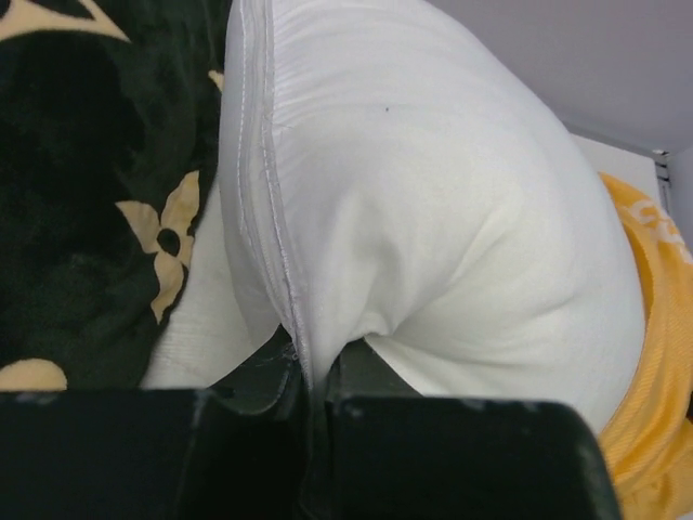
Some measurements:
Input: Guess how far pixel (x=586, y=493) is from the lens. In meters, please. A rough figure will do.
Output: approximately 0.03m
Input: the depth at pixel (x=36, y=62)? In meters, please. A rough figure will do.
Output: approximately 0.31m
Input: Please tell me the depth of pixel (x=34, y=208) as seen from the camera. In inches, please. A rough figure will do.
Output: approximately 12in
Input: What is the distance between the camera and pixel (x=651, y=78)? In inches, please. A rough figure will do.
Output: approximately 25in
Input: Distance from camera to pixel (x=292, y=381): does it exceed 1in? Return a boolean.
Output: true
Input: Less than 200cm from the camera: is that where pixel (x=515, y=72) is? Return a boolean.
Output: true
